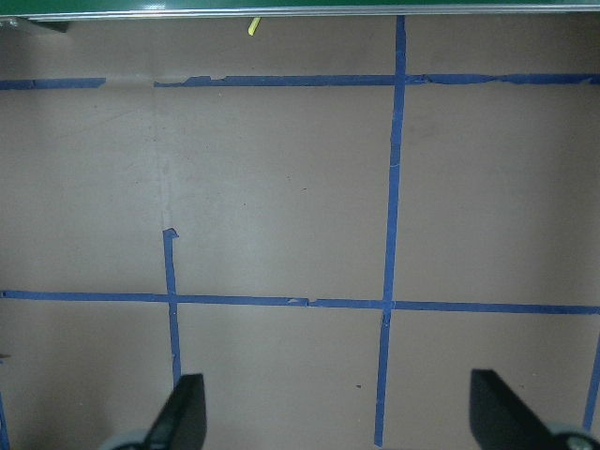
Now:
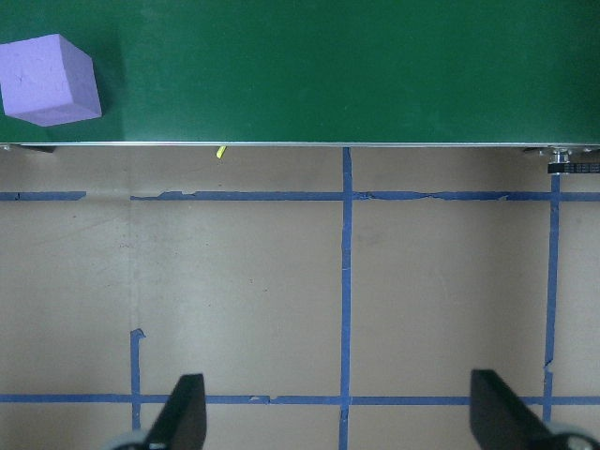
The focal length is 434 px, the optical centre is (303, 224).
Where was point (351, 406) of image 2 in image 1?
[393, 310]
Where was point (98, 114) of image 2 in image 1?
out of view
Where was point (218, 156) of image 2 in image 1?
[251, 32]
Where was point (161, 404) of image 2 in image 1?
[198, 304]
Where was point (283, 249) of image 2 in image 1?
[324, 143]
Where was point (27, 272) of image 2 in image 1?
[52, 168]
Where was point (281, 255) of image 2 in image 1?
[322, 149]
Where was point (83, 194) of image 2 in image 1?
[103, 81]
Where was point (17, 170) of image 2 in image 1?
[29, 53]
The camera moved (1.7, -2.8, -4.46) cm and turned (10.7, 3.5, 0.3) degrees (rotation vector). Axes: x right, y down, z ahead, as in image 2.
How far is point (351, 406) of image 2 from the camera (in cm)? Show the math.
In image 1: (393, 310)
Lens distortion: small
Corrected for the turn = (393, 310) rotated by (-10.7, -3.5, -0.3) degrees = (371, 397)
Parallax in x = 371 - 351 = 20 px
Pixels from centre = 371 - 303 = 68 px
Depth = (focal length * move right - pixels from centre * move ahead) / parallax = (434 * 1.7 - 68 * (-4.46)) / 20 = (737.8 - (-303.28)) / 20 = 1041.08 / 20 = 52.1 cm
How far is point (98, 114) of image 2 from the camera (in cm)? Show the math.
In image 1: out of view, so can't triangulate
Estimated depth ≈ 41.6 cm
